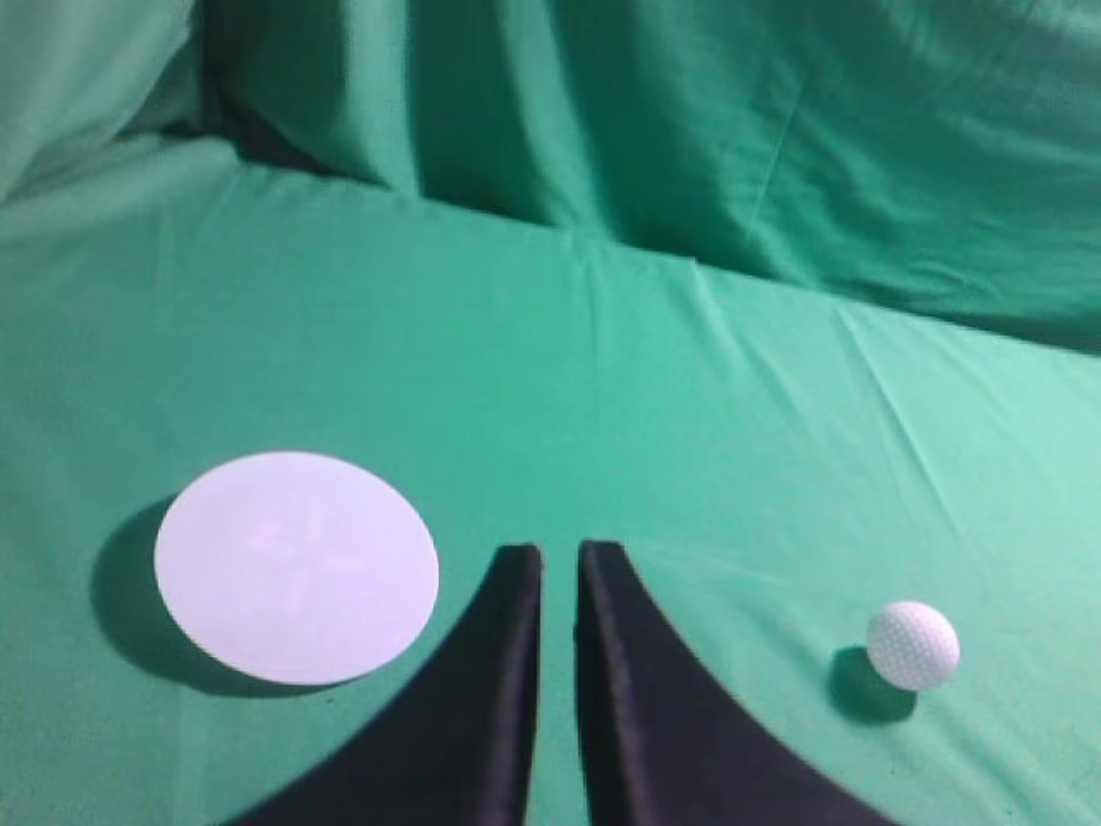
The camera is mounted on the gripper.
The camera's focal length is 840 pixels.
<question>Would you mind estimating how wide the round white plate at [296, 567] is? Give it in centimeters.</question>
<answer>11.6 centimeters</answer>
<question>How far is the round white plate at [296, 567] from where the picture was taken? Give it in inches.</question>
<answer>14.3 inches</answer>
